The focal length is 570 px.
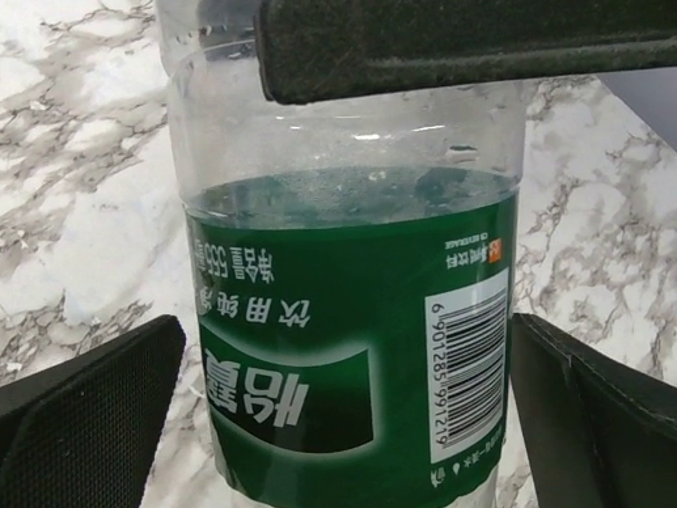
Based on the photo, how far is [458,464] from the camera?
103mm

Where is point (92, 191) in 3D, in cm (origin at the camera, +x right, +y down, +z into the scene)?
(-18.5, -4.7, 43.8)

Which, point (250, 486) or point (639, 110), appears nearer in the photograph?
point (250, 486)

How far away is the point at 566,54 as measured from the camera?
7.7 cm

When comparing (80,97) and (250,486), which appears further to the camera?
(80,97)

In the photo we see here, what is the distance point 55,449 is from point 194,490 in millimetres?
315

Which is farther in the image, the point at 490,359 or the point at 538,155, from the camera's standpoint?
the point at 538,155

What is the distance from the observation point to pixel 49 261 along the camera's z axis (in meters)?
0.409

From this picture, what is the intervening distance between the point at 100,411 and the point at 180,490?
301mm

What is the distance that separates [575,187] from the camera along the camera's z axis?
22.72 inches

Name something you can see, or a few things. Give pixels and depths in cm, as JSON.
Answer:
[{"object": "green-labelled bottle", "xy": [334, 262], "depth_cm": 9.0}]

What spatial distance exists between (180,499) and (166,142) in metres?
0.273

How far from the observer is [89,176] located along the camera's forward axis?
1.453 feet

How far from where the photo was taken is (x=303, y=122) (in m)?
0.093

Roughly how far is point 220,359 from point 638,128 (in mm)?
676

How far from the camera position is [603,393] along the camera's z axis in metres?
0.091

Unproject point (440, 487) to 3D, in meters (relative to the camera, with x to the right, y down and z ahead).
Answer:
(0.019, 0.043, 0.103)

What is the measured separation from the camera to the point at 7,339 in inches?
15.05
